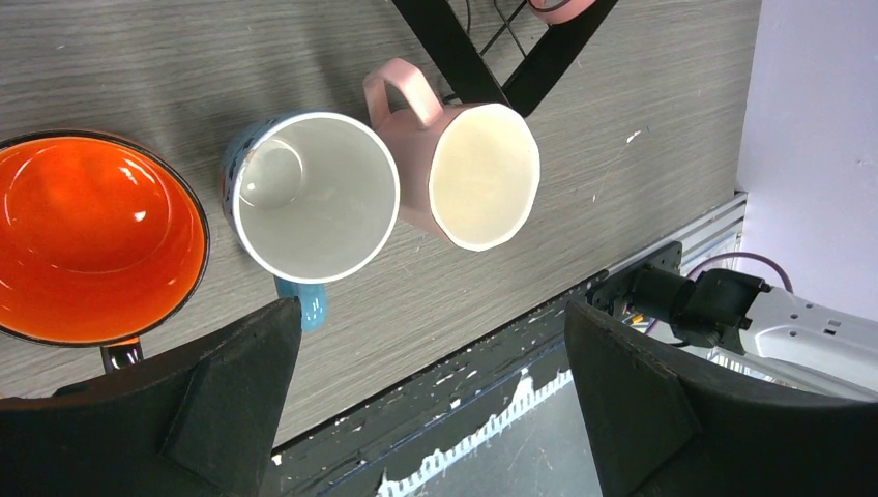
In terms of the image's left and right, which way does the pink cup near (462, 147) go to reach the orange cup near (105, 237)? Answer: Left
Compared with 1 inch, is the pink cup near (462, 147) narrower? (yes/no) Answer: No
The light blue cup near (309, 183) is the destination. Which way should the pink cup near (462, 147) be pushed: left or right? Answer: Left
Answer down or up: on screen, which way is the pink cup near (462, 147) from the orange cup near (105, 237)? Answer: Up
